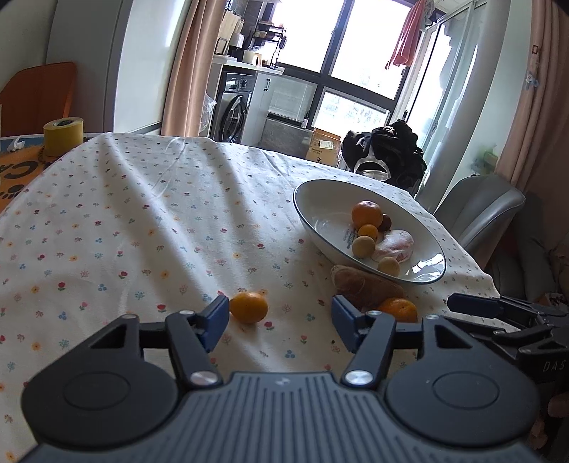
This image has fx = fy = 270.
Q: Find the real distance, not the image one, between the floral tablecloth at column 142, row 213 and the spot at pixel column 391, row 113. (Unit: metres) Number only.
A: 2.836
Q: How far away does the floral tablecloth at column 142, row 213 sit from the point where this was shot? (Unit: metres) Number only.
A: 0.242
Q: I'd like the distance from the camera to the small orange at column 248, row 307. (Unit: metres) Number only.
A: 0.186
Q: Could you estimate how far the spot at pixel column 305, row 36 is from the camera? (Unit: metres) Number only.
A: 2.244
